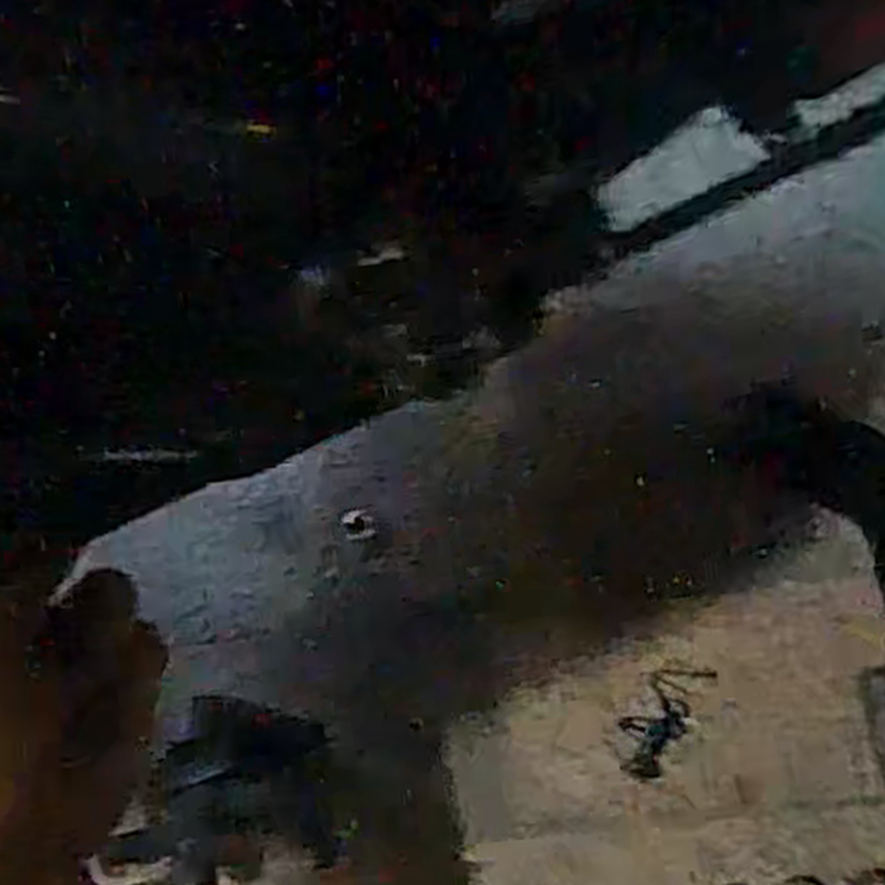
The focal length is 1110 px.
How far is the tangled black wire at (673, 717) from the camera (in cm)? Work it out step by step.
Edges: (702, 669), (632, 777)
True span: about 5.7 cm
Span in the image = sqrt((702 - 632)^2 + (777 - 669)^2) = 129 px
Distance from the camera = focal length * true span / span in the image = 1110 * 5.7 / 129 = 49.0 cm
